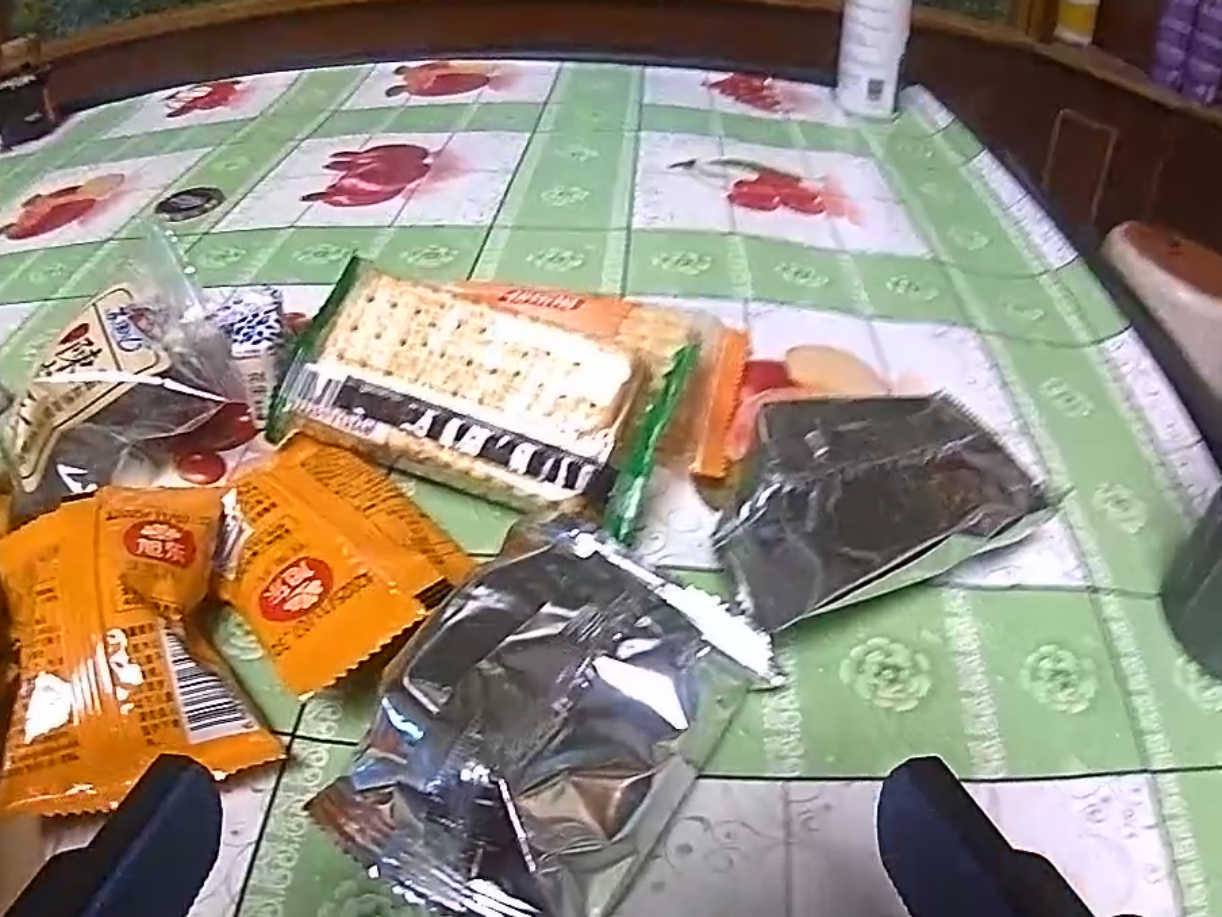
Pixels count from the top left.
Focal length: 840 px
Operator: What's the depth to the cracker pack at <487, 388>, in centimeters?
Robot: 21.0cm
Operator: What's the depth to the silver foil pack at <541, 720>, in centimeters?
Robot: 14.8cm
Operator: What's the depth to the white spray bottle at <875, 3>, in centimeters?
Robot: 43.1cm
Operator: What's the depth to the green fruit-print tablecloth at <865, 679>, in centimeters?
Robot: 18.2cm
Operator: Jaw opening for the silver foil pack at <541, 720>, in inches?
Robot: 2.4in
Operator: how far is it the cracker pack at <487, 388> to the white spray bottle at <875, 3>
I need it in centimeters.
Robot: 43.9cm
